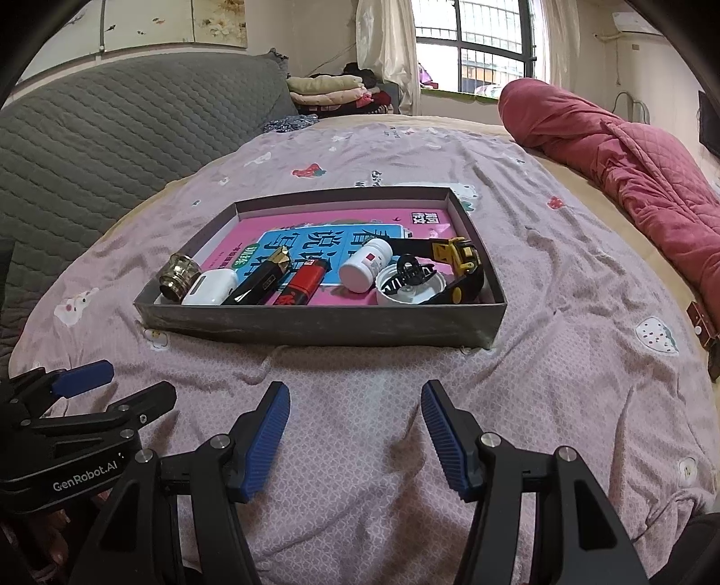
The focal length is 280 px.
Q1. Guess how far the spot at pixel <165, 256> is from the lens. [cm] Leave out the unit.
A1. 31.2

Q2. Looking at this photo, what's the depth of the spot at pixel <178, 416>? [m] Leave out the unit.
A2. 0.153

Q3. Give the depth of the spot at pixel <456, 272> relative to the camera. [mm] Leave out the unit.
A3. 184

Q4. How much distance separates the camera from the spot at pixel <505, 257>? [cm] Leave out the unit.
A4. 24.7

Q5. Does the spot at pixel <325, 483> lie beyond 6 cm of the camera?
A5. yes

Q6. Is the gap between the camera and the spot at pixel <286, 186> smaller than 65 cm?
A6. yes

